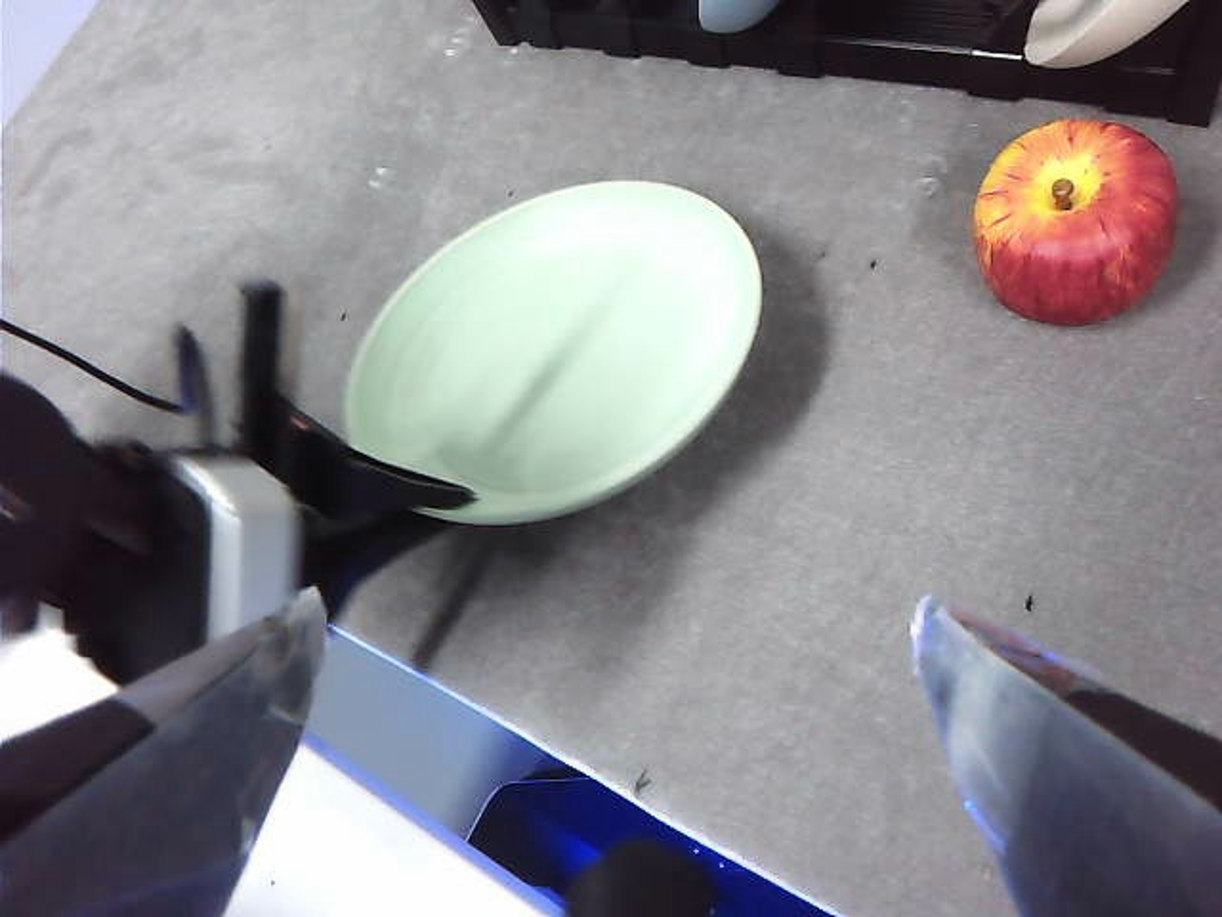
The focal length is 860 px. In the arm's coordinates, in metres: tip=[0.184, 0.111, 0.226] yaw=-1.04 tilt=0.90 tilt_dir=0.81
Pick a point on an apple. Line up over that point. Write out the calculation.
Apple: pixel (1074, 218)
Where the gripper would land: (811, 790)
Offset right in the image ≈ 0.117 m
Offset up in the image ≈ 0.177 m
Image right, in the arm's axes = (cos(yaw), sin(yaw)) = (cos(-1.04), sin(-1.04)) = (0.506, -0.862)
Image up, in the arm's axes = (-sin(yaw), cos(yaw)) = (0.862, 0.506)
Move = offset right × image right + offset up × image up = 0.117 × (0.506, -0.862) + 0.177 × (0.862, 0.506) = (0.212, -0.011) m
Goal = tip + move = (0.184, 0.111) + (0.212, -0.011) = (0.396, 0.100) m
Distance to move = √(0.212² + (-0.011)²) = 0.212 m
Already lined up (within 0.02 m)? 0.212 ≥ 0.02, so no
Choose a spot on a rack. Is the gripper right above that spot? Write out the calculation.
Rack: pixel (917, 58)
Where the gripper would land: (811, 790)
Offset right in the image ≈ 0.083 m
Offset up in the image ≈ 0.323 m
Image right, in the arm's axes = (cos(yaw), sin(yaw)) = (cos(-1.04), sin(-1.04)) = (0.506, -0.862)
Image up, in the arm's axes = (-sin(yaw), cos(yaw)) = (0.862, 0.506)
Move = offset right × image right + offset up × image up = 0.083 × (0.506, -0.862) + 0.323 × (0.862, 0.506) = (0.320, 0.092) m
Goal = tip + move = (0.184, 0.111) + (0.320, 0.092) = (0.504, 0.203) m
Distance to move = √(0.320² + 0.092²) = 0.333 m
Lined up (within 0.02 m)? 0.333 ≥ 0.02, so no
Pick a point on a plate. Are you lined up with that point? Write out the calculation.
Plate: pixel (564, 344)
Where the gripper would land: (811, 790)
Offset right in the image ≈ -0.105 m
Offset up in the image ≈ 0.216 m
Image right, in the arm's axes = (cos(yaw), sin(yaw)) = (cos(-1.04), sin(-1.04)) = (0.506, -0.862)
Image up, in the arm's axes = (-sin(yaw), cos(yaw)) = (0.862, 0.506)
Move = offset right × image right + offset up × image up = -0.105 × (0.506, -0.862) + 0.216 × (0.862, 0.506) = (0.133, 0.200) m
Goal = tip + move = (0.184, 0.111) + (0.133, 0.200) = (0.317, 0.311) m
Distance to move = √(0.133² + 0.200²) = 0.240 m
Lined up (within 0.02 m)? 0.240 ≥ 0.02, so no
